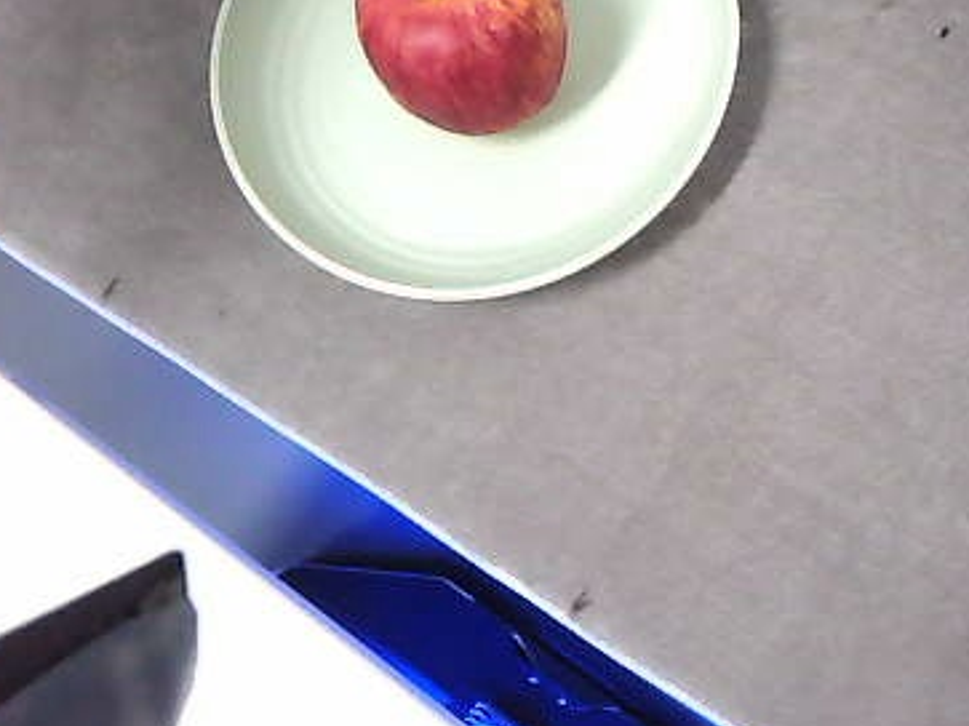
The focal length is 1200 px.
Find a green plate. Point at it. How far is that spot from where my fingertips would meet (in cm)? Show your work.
Where the fingertips would meet: at (623, 586), depth ≈ 13.4 cm
Green plate: at (409, 209), depth ≈ 44.8 cm
Ahead = object depth - fingertip depth = 44.8 - 13.4 = 31.4 cm
Right of the fingertips ≈ -8.0 cm
Down from the fingertips ≈ -8.0 cm
Straight-line distance = √(ahead² + right² + down²) = √(31.4² + (-8.0)² + (-8.0)²) = 33.4 cm
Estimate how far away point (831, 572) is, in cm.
40.0
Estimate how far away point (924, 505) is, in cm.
40.2
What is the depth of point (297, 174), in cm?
44.9
